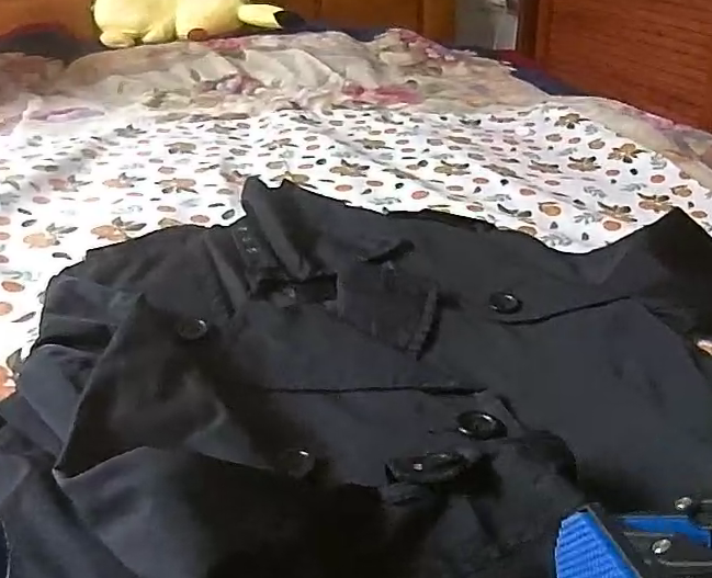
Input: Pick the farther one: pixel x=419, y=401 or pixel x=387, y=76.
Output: pixel x=387, y=76
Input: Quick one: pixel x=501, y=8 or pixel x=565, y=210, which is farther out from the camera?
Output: pixel x=501, y=8
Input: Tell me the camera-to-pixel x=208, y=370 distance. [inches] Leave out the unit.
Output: 15.6
